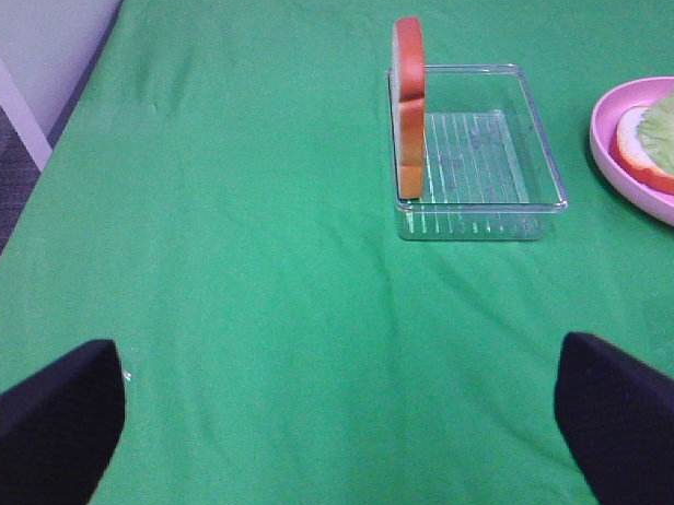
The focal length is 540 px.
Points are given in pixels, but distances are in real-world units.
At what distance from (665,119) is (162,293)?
475mm

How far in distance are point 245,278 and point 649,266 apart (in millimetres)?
327

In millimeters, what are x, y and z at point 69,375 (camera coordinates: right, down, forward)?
(-48, 22, 100)

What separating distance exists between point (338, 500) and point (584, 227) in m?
0.303

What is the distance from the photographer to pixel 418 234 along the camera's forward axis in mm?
458

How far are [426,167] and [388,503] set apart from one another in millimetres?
299

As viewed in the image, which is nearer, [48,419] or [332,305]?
[48,419]

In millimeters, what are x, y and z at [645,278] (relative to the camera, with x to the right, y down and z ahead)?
(246, 20, 435)

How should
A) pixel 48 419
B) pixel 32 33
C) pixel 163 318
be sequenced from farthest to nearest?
pixel 32 33
pixel 163 318
pixel 48 419

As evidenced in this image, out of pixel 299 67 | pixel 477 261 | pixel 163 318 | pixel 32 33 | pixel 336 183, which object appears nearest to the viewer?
pixel 163 318

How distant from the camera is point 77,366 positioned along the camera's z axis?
10.3 centimetres

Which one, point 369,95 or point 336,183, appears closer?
point 336,183

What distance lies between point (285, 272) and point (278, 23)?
1.277 ft

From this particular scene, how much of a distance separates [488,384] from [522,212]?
5.49 inches

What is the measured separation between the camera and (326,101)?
1.905 feet

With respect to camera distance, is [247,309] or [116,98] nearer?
[247,309]

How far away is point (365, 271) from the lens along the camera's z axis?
440 mm

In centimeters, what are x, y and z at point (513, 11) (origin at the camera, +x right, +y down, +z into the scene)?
(22.9, -31.2, 69.2)

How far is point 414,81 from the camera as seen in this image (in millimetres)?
399

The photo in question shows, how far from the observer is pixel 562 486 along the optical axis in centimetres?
34.0

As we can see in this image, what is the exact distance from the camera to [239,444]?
0.358m

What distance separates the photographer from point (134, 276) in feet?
1.444

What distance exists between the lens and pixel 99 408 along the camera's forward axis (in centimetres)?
11.0
